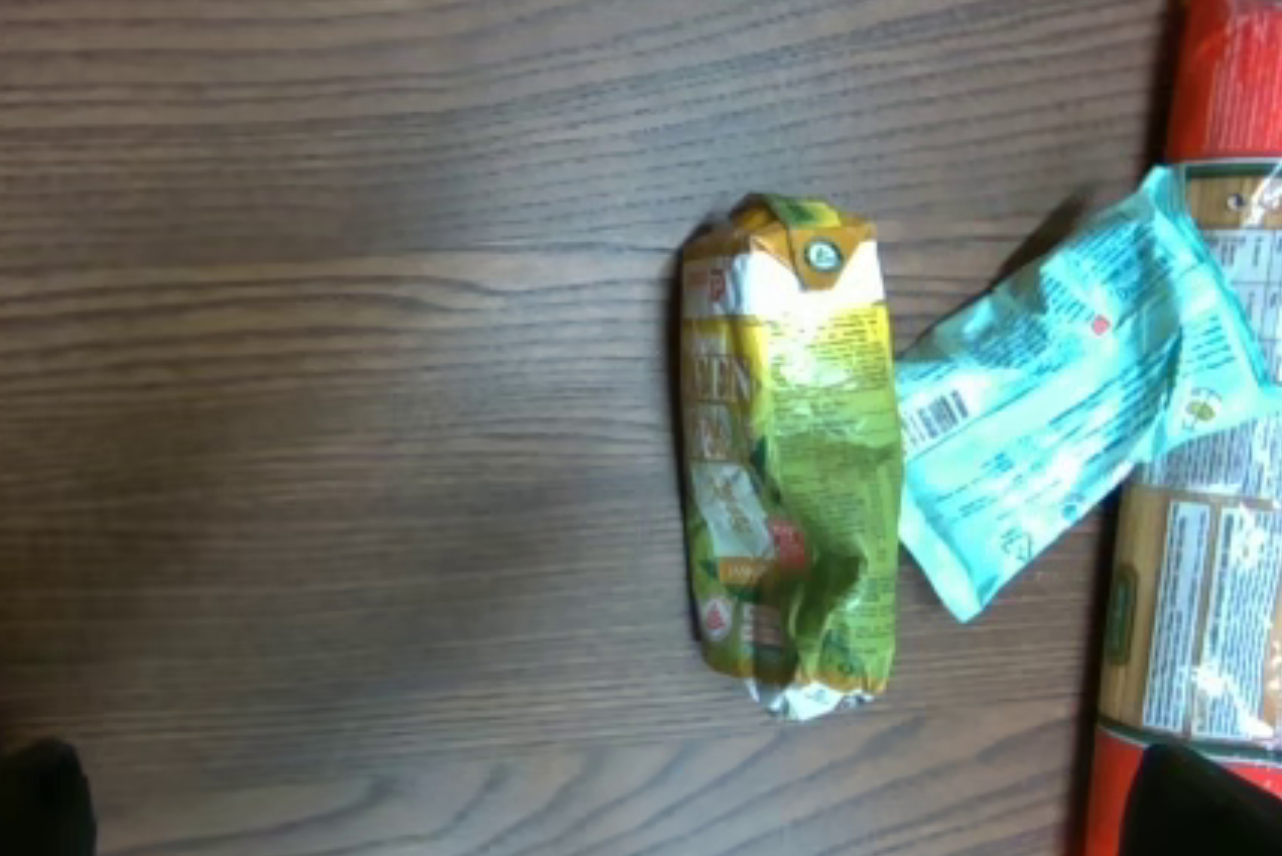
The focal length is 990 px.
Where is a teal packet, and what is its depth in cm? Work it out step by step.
Location: (1093, 367)
Endpoints: (991, 289), (1122, 478)
Size in the image = √((1122 - 991)² + (478 - 289)²) = 230 px
Physical size ≈ 6.9 cm
Depth = focal length × physical size / size in the image = 990 × 6.9 / 230 = 29.7 cm
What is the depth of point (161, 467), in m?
0.290
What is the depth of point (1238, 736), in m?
0.307
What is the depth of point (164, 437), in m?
0.289
